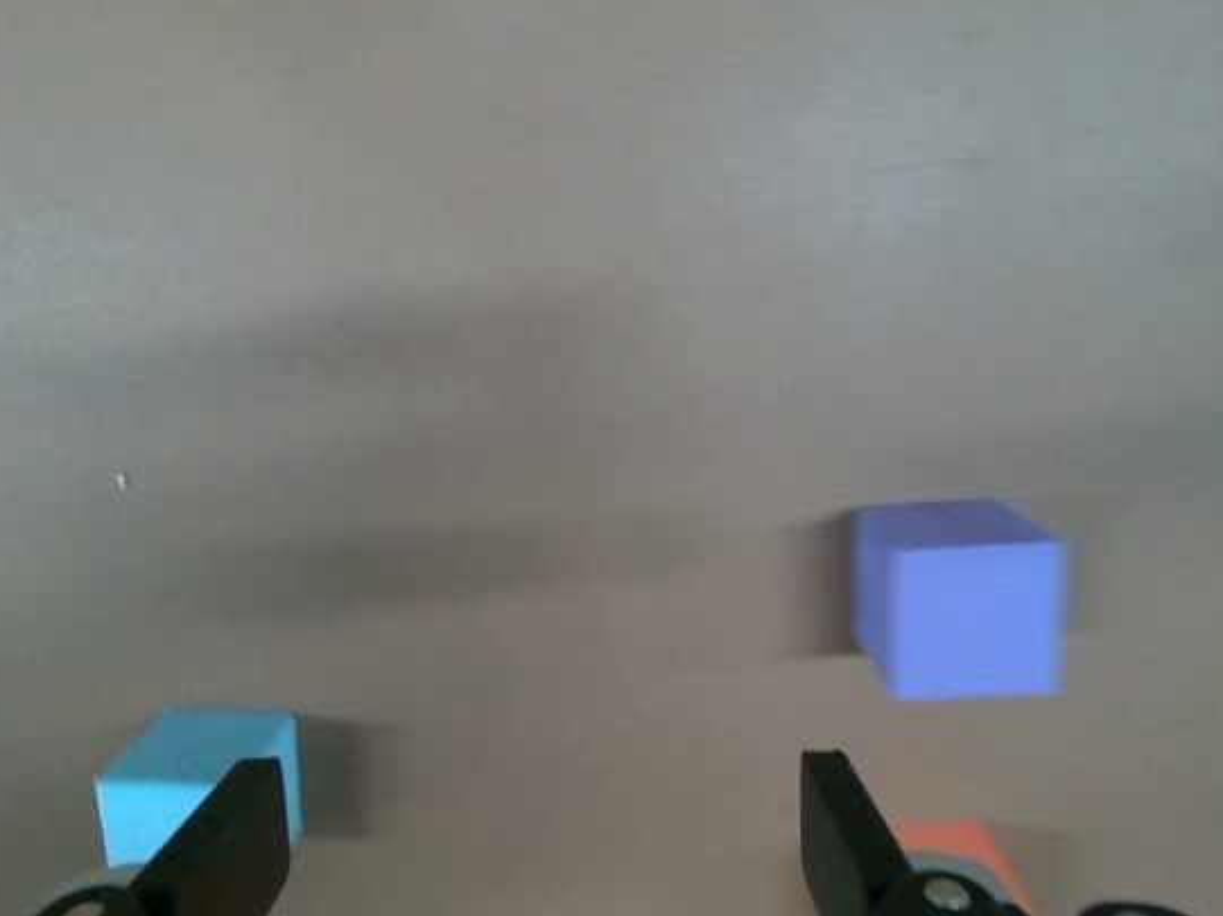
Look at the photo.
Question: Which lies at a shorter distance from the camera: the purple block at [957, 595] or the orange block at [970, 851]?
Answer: Going with the purple block.

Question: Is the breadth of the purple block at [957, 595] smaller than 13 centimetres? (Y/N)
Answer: Y

